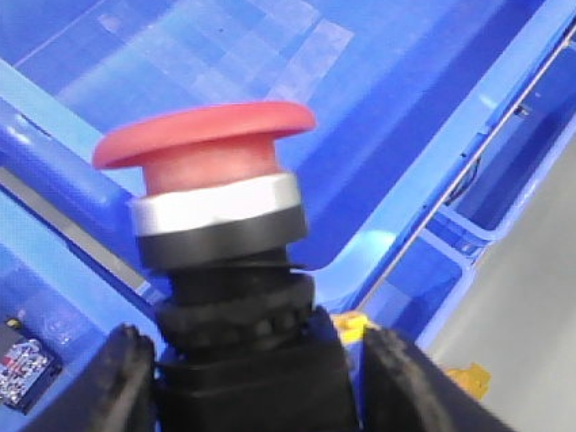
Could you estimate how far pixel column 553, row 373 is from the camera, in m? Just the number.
1.306
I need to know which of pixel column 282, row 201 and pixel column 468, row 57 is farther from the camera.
pixel column 468, row 57
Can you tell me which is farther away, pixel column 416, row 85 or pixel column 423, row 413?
pixel column 416, row 85
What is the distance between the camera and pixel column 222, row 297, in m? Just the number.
0.106
